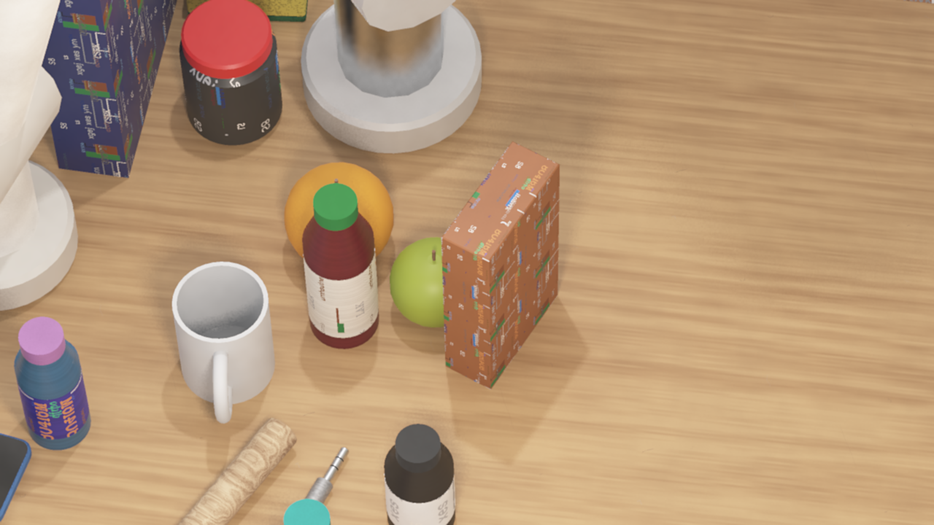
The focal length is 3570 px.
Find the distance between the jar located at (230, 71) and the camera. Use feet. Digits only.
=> 8.3
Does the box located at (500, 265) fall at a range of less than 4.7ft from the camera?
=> no
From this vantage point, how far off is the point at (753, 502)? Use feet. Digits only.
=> 8.0
